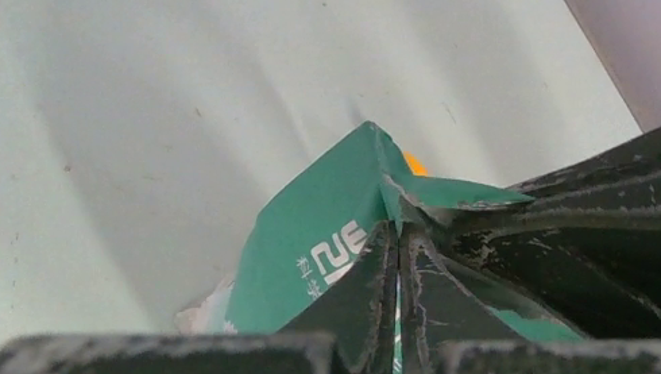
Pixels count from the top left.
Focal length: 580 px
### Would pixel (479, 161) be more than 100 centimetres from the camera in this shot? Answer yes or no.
no

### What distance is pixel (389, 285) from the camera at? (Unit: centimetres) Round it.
10 centimetres

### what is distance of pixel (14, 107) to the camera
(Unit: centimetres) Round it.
45 centimetres

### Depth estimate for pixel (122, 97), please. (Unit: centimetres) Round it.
48 centimetres

